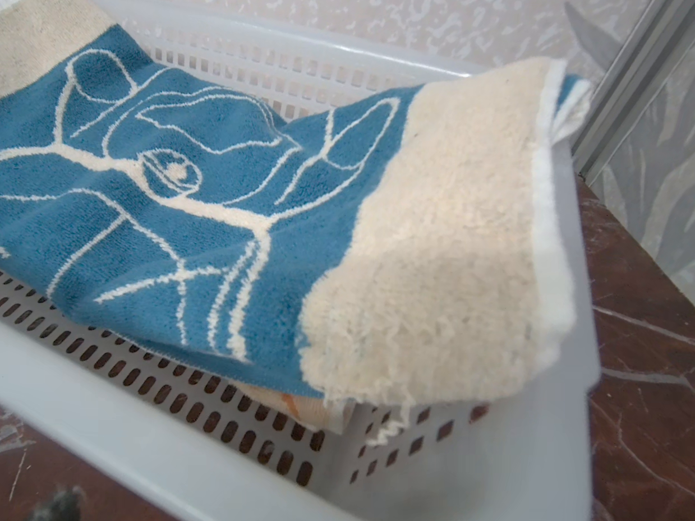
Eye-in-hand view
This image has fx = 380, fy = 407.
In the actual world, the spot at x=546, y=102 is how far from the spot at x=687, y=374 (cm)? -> 20.2 centimeters.
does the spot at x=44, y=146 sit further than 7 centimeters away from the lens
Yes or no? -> Yes.
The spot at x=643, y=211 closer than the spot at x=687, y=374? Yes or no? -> No.
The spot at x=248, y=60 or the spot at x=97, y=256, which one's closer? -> The spot at x=97, y=256.
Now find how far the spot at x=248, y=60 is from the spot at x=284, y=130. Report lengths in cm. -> 6.5 centimeters.
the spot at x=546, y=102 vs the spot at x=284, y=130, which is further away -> The spot at x=284, y=130.
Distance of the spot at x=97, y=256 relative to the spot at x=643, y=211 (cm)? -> 47.4 centimeters.
